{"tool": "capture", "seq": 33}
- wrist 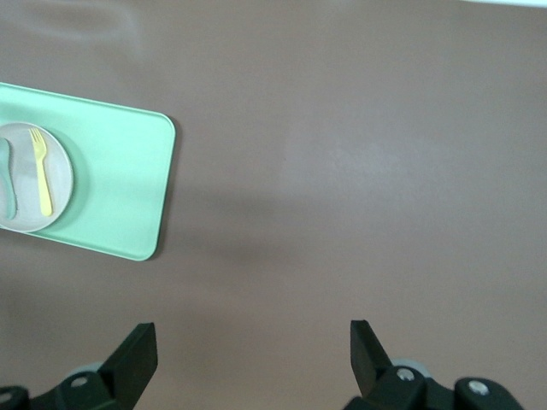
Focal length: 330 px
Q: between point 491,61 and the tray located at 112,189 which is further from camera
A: the tray located at 112,189
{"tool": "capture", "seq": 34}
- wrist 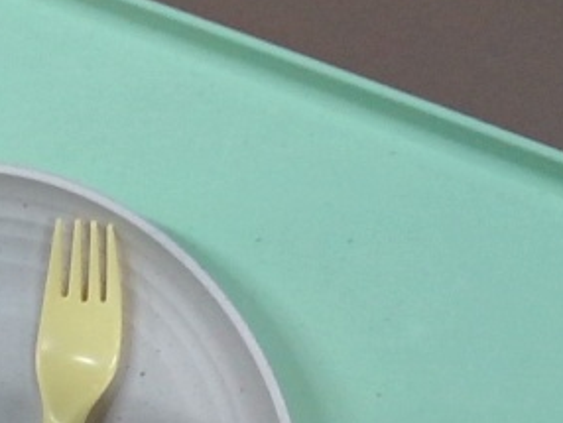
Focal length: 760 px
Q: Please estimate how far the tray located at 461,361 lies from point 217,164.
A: 9.2 centimeters
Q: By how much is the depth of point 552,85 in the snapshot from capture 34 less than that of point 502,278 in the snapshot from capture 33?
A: 28.7 centimeters
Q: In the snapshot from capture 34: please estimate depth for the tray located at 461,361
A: 23.2 centimeters
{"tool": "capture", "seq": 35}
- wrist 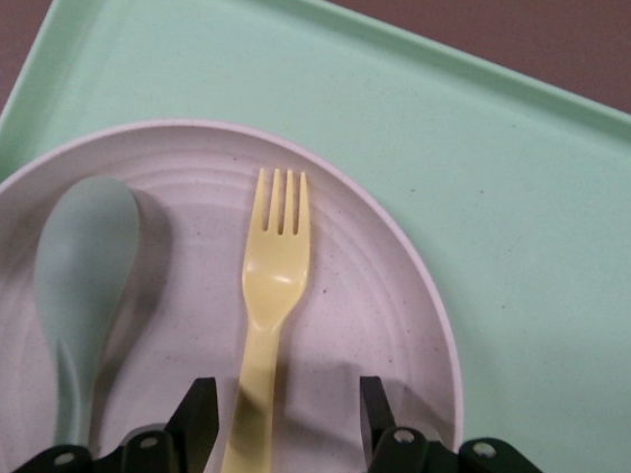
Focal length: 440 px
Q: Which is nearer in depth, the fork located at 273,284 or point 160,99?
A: the fork located at 273,284
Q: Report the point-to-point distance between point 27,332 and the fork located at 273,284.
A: 9.4 centimeters
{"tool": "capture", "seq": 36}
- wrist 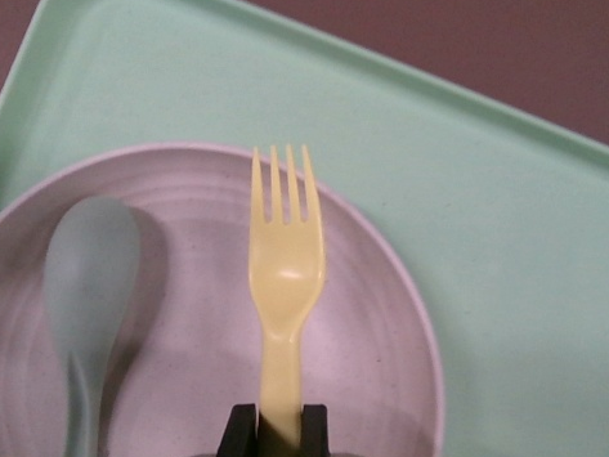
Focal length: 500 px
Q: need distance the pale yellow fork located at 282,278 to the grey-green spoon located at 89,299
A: 6.9 centimeters
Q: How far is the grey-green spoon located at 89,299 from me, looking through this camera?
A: 17.3 centimeters
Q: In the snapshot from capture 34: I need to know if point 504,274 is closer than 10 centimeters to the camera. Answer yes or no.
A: no
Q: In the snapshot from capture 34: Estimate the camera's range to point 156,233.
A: 19.4 centimeters
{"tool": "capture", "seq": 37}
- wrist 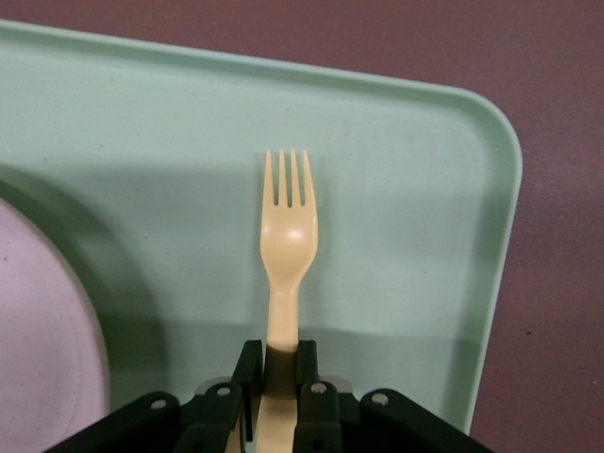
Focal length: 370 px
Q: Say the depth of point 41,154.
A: 16.7 centimeters
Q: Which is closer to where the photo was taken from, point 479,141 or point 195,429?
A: point 195,429
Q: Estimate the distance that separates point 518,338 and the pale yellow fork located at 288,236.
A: 12.5 centimeters
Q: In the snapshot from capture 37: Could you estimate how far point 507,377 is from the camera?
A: 18.0 centimeters
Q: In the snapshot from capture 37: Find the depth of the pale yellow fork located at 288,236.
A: 15.3 centimeters
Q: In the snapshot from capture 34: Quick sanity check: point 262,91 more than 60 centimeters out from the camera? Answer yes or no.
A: no
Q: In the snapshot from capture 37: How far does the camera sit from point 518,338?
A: 17.8 centimeters
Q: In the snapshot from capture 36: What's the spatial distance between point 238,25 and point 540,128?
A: 13.4 centimeters
